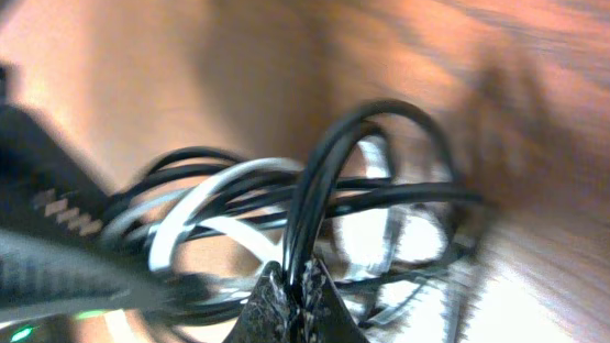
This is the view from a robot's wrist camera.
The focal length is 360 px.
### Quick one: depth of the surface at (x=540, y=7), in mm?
102 millimeters

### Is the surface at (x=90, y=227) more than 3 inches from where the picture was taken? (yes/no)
yes

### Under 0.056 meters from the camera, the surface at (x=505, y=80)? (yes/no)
no

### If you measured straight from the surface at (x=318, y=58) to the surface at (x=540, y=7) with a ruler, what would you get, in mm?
78 millimeters

